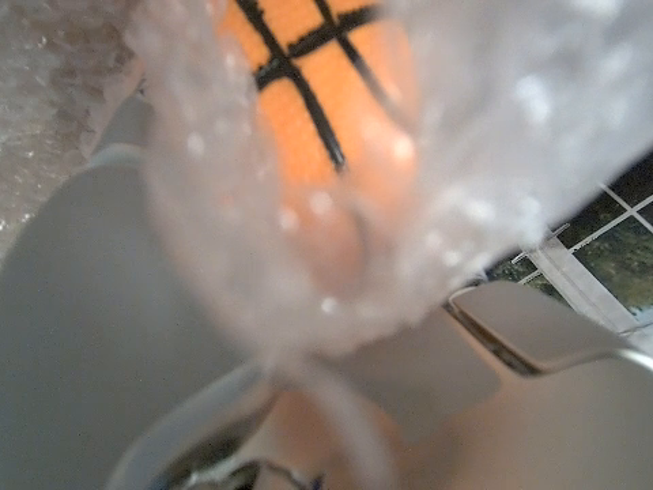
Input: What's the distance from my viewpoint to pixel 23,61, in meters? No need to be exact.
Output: about 0.12 m
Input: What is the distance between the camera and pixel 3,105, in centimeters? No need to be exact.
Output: about 12 cm
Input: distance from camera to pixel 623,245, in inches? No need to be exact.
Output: about 15 in
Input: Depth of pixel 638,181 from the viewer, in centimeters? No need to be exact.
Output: about 38 cm
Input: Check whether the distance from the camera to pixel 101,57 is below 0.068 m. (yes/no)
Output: no
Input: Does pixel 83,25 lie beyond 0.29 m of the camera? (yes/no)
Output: no
